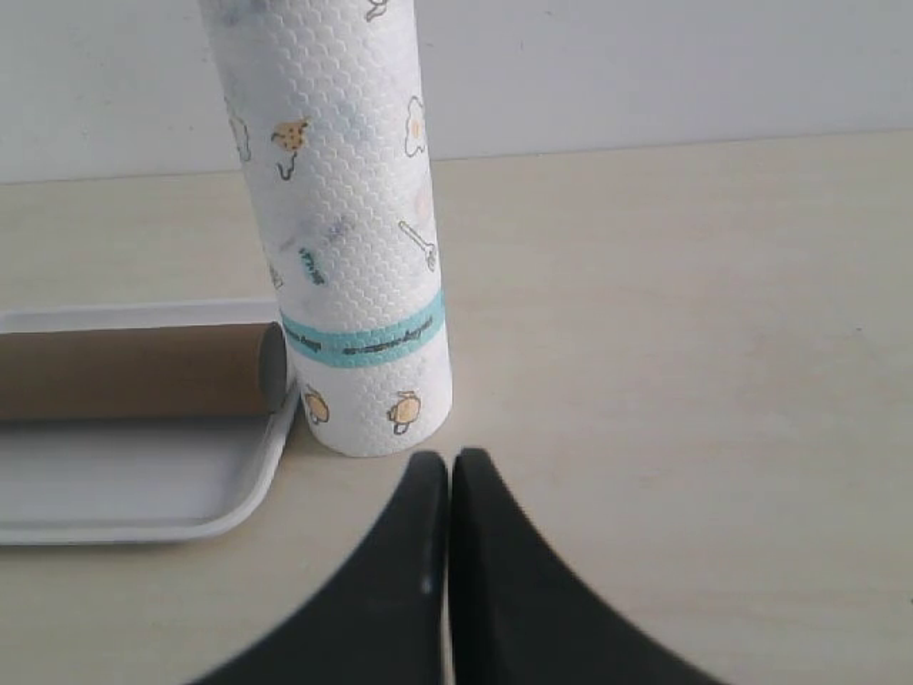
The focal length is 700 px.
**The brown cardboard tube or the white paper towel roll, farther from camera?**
The brown cardboard tube

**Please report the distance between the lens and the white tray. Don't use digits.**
Thirty-six centimetres

